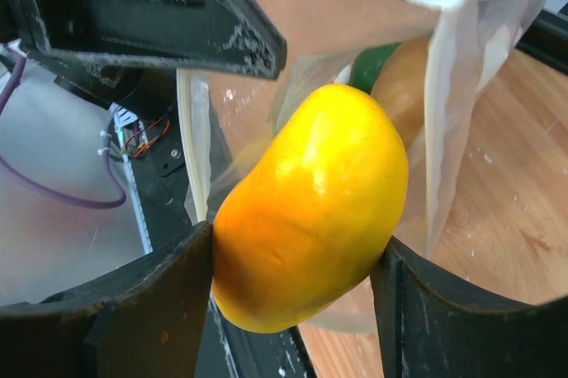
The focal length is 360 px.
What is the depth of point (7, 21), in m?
0.11
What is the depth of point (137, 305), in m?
0.08
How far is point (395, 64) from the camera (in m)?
0.23
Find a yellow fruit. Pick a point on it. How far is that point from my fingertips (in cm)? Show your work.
Where the fingertips would meet: pixel (292, 232), depth ≈ 14.9 cm
Yellow fruit: pixel (309, 215), depth ≈ 10.2 cm
Forward = object depth − fingertip depth = 10.2 − 14.9 = -4.7 cm
Right of the fingertips ≈ 0.7 cm
Down from the fingertips ≈ -1.0 cm
Distance = √(forward² + right² + down²) = √((-4.7)² + 0.7² + (-1.0)²) = 4.9 cm
